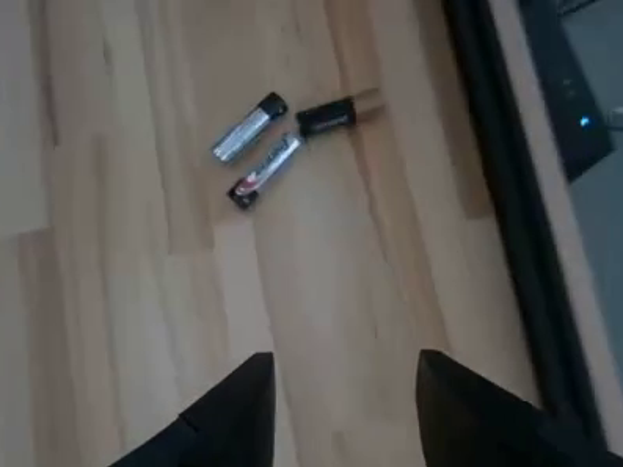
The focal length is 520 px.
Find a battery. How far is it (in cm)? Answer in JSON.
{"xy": [237, 140], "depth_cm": 28.9}
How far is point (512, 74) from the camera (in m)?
0.269
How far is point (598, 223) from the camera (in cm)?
105.9
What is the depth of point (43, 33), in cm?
31.8
